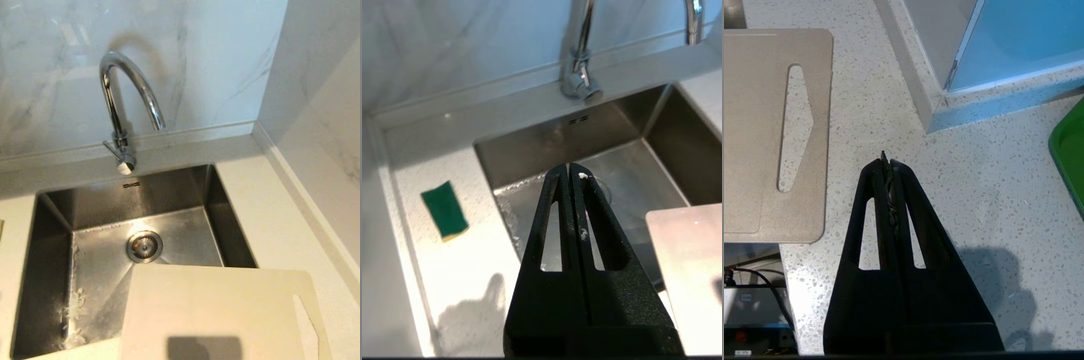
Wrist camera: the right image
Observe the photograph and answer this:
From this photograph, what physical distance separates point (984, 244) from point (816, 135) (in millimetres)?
200

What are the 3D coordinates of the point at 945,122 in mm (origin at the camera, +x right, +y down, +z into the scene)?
(40, -58, 338)

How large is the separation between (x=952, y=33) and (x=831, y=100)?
0.501 feet

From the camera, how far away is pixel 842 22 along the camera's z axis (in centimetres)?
39.0

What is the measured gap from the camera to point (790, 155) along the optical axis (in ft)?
1.06

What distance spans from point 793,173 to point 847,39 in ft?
0.60

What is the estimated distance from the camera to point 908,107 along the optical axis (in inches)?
14.14

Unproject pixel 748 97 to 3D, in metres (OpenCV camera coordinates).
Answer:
(-0.175, -0.093, 0.339)

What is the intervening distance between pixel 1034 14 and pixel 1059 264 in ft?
0.70

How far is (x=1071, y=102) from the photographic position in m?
0.38

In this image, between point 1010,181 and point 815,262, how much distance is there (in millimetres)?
208

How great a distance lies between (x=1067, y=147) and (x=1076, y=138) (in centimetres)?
1.6

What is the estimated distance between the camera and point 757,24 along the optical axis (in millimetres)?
376

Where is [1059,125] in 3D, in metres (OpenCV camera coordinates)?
(0.159, -0.056, 0.360)

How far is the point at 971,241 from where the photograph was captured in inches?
12.33

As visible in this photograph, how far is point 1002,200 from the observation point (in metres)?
0.33

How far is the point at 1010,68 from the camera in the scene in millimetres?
308

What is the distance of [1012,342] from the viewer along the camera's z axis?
0.923ft
